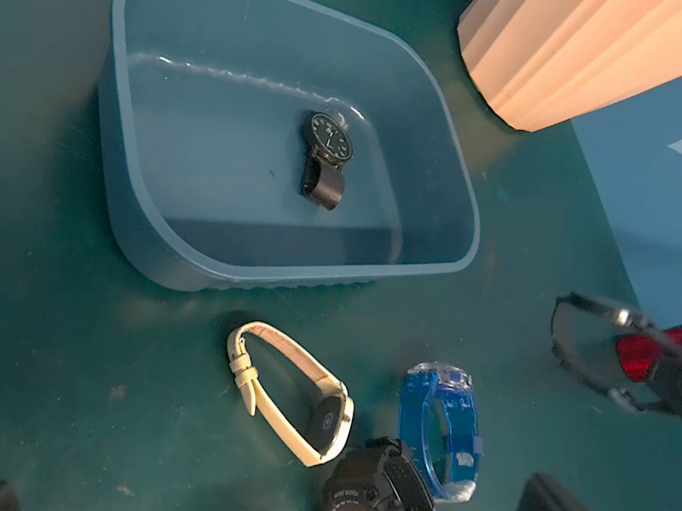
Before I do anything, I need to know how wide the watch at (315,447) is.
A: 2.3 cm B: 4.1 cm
B
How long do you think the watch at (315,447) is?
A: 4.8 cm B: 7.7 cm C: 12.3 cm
B
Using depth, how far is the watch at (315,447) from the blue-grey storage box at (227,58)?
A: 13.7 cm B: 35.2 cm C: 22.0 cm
C
